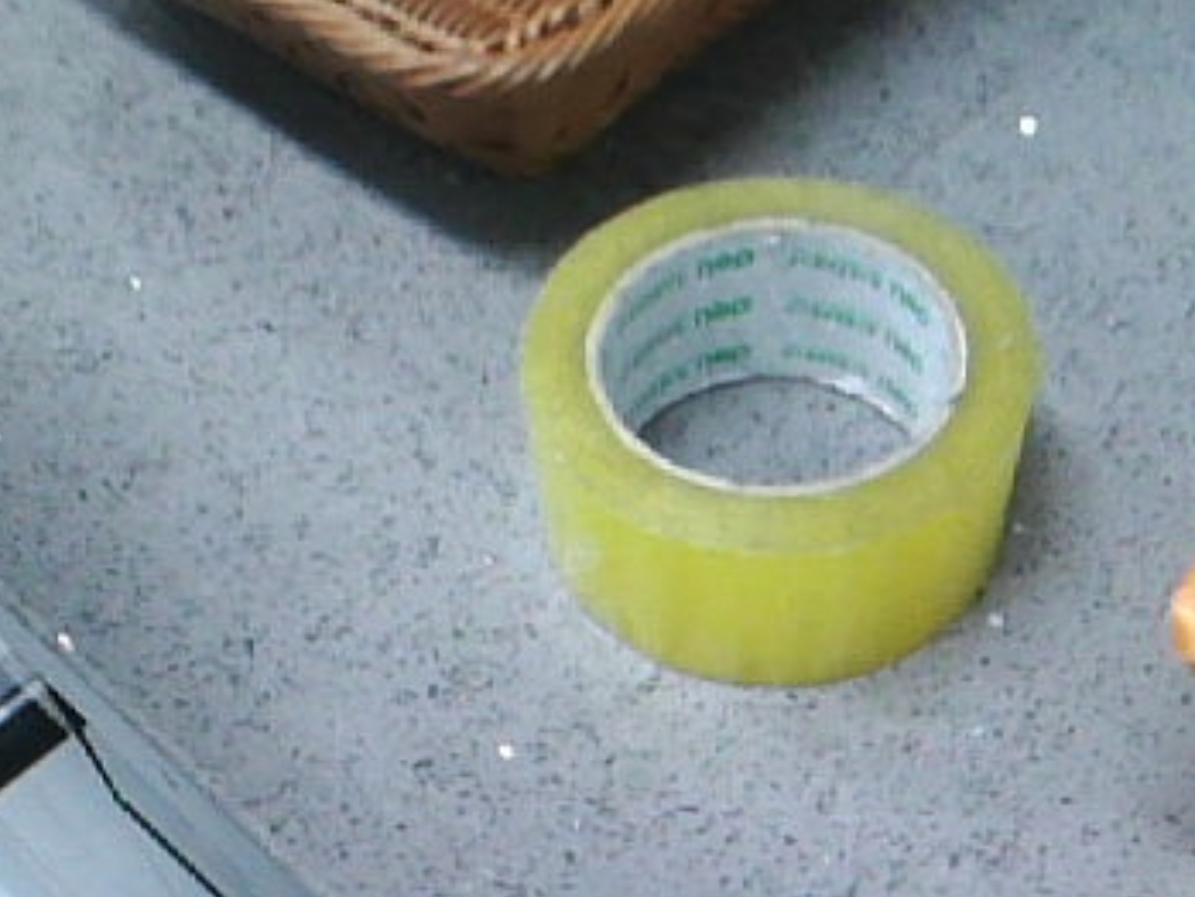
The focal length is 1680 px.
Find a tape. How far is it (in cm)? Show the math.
Pixel: (850, 292)
Edge pixels: (782, 183), (782, 683)
Span in the image = 683 − 183 = 500 px
Real span ≈ 11.7 cm
Depth = focal length × real span / span in the image = 1680 × 11.7 / 500 = 39.3 cm
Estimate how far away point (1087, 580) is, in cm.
38.5
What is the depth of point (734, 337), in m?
0.413
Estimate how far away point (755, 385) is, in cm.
42.4
